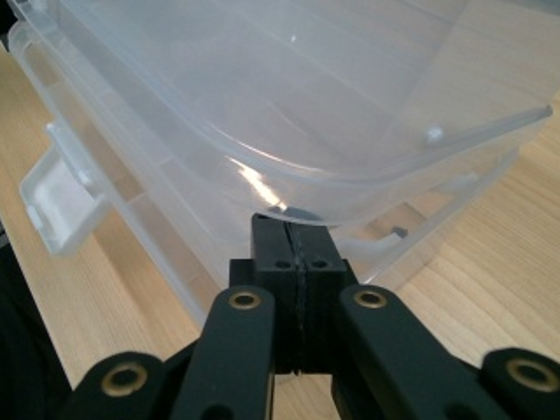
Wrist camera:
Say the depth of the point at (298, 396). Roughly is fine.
Looks like 22 cm.

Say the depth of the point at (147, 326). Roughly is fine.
Looks like 25 cm.

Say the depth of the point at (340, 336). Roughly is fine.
Looks like 7 cm.

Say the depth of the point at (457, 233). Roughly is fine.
Looks like 28 cm.

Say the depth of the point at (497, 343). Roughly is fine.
Looks like 24 cm.

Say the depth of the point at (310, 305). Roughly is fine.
Looks like 8 cm.

